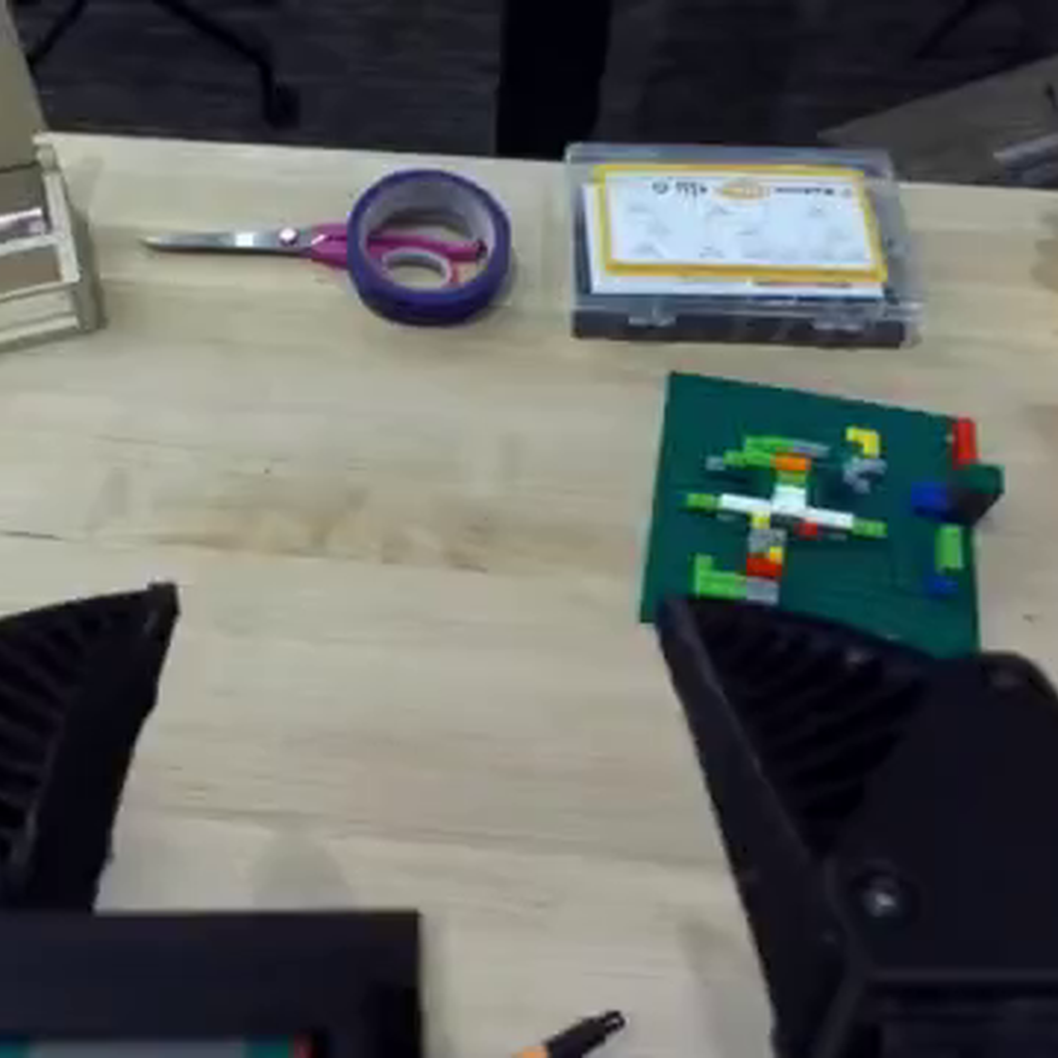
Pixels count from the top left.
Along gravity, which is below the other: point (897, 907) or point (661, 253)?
point (661, 253)
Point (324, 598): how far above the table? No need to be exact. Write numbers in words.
zero millimetres
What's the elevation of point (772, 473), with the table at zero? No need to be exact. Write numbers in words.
twenty-three millimetres
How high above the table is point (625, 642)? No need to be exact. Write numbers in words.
zero millimetres
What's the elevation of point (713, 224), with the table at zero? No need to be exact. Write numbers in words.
thirty-eight millimetres
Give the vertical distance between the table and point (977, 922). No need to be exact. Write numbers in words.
three hundred eighty-two millimetres
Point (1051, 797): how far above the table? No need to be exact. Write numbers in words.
three hundred seventy-six millimetres
